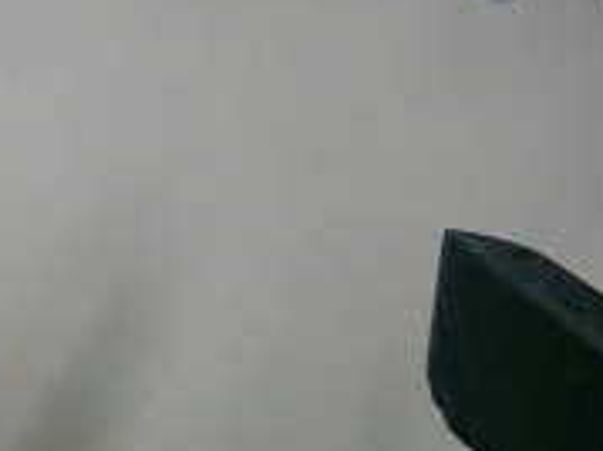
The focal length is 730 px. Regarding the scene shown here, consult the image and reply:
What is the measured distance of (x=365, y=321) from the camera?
0.637 feet

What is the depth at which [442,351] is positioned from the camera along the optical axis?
0.11 meters

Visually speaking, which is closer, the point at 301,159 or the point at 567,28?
the point at 301,159

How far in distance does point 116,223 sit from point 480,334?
10.3 cm

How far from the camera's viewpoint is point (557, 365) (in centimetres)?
8.4

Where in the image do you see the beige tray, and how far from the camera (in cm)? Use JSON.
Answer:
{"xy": [311, 79], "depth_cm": 22.0}

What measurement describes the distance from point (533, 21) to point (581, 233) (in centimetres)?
8.0

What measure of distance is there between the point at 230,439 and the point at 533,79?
16.0 centimetres

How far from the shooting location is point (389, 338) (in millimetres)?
195

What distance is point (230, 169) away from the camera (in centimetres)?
19.6

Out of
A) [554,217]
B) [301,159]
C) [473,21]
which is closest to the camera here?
[301,159]

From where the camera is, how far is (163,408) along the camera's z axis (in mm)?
162

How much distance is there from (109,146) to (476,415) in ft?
0.39

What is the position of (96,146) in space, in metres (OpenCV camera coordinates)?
(-0.053, -0.020, 0.182)

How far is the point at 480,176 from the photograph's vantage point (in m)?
0.23

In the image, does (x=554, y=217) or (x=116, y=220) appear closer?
(x=116, y=220)

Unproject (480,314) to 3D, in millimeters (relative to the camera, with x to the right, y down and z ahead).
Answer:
(22, 11, 99)

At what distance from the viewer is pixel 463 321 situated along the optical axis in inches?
4.02
